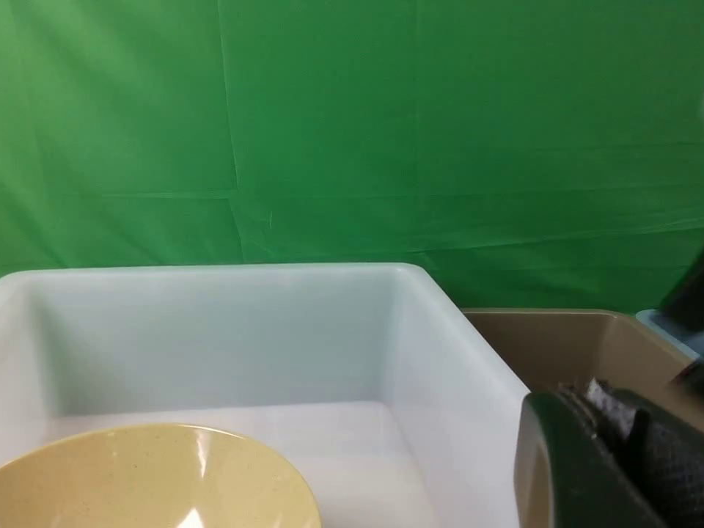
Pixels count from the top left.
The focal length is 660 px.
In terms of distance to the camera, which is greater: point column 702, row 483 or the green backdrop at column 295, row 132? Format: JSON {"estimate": "green backdrop at column 295, row 132"}
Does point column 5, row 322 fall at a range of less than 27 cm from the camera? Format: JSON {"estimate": false}
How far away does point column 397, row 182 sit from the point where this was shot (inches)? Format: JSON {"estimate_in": 27.4}
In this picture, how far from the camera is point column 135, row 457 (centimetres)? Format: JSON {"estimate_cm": 46.1}
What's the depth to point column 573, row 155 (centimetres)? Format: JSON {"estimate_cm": 69.9}
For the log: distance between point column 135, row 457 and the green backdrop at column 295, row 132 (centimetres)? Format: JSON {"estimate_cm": 35.6}
